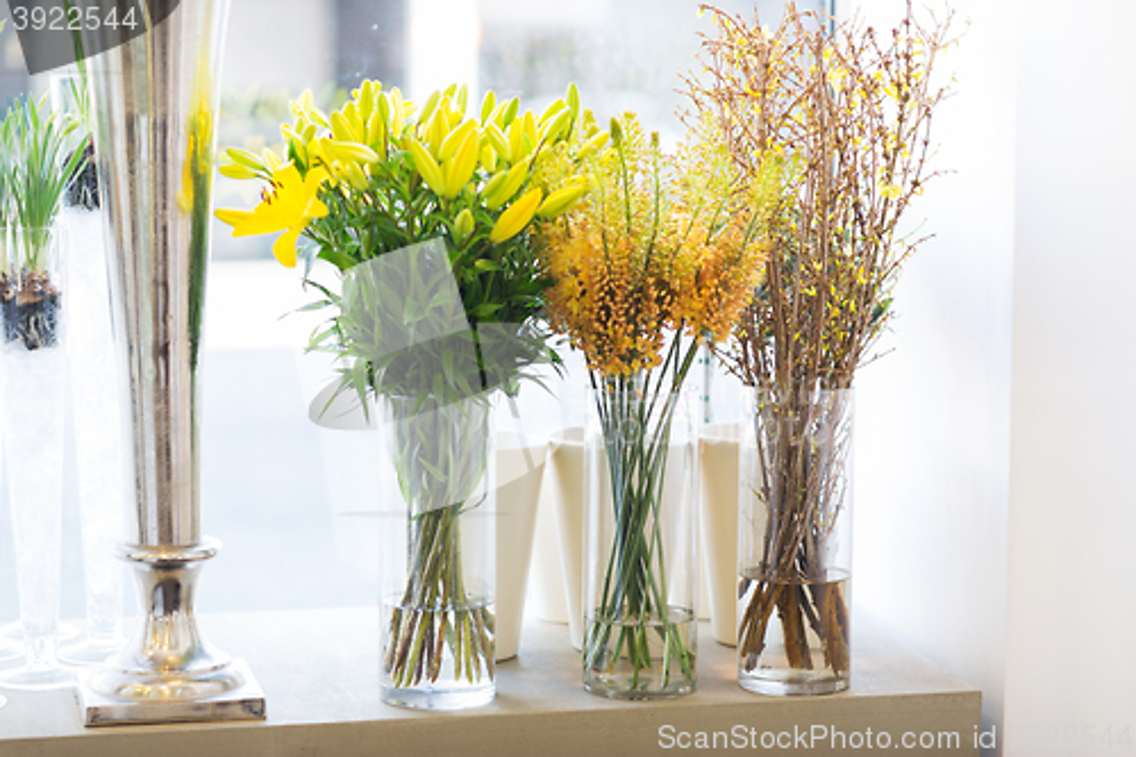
wondering how long the glass vase located at (639, 542) is
Options: 43 centimeters | 21 centimeters
-> 43 centimeters
Need to know how long the yellow lily bouquet located at (428, 323) is before moving on.
Options: 169 centimeters | 77 centimeters
-> 77 centimeters
What is the true length of the yellow lily flower, not its size in pixels?
Options: 7 centimeters | 3 centimeters | 2 centimeters | 14 centimeters
-> 14 centimeters
